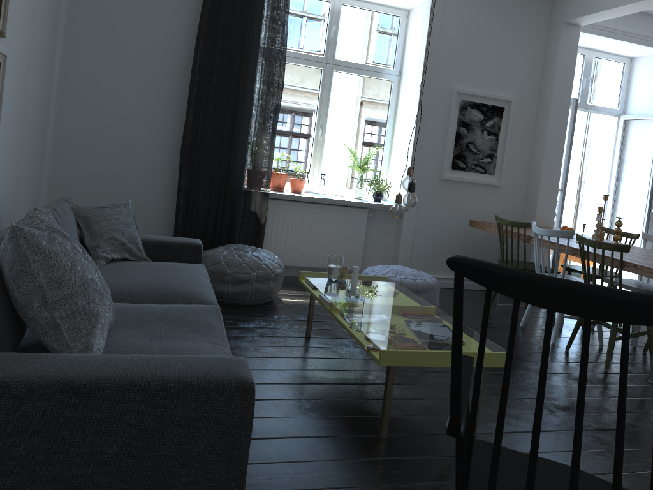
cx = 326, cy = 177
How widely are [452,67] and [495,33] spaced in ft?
1.91

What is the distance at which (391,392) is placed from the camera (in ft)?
7.65

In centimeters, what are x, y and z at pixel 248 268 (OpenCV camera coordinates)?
(-56, 65, 403)

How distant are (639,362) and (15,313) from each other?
389 cm

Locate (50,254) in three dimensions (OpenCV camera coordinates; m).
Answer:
(-0.82, 0.23, 1.67)

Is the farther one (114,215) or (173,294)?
(114,215)

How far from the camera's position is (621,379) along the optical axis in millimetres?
817

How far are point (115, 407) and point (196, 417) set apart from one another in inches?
8.3

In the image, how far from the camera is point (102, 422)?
1.46 metres

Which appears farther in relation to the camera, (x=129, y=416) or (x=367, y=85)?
(x=367, y=85)

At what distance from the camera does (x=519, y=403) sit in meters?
2.90

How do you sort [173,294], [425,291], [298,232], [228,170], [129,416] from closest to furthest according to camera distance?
1. [129,416]
2. [173,294]
3. [425,291]
4. [228,170]
5. [298,232]

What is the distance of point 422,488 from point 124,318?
1.31m

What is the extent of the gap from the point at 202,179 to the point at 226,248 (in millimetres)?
720

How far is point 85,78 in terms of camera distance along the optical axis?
454 cm

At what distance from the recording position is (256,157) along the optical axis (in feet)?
15.9

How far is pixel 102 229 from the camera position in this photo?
3.22 metres

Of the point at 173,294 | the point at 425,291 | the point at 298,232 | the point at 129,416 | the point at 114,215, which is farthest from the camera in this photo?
the point at 298,232

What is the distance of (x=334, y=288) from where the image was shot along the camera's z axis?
8431 mm

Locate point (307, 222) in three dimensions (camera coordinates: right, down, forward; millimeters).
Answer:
(-173, 408, 5169)

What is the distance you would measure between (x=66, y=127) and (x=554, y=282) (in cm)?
448

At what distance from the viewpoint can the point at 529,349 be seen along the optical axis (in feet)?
12.7

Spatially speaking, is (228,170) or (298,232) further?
(298,232)
